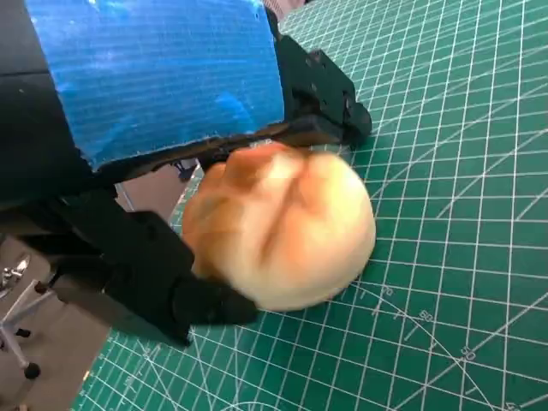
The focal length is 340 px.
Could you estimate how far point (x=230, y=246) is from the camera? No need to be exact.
11 centimeters
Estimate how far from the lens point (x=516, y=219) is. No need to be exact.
11 centimeters
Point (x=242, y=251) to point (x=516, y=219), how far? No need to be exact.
9 centimeters
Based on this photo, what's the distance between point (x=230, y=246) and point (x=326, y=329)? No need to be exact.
5 centimeters
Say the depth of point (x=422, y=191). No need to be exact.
14 centimeters
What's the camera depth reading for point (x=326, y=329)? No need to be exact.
13 centimeters
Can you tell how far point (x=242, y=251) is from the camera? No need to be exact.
11 centimeters
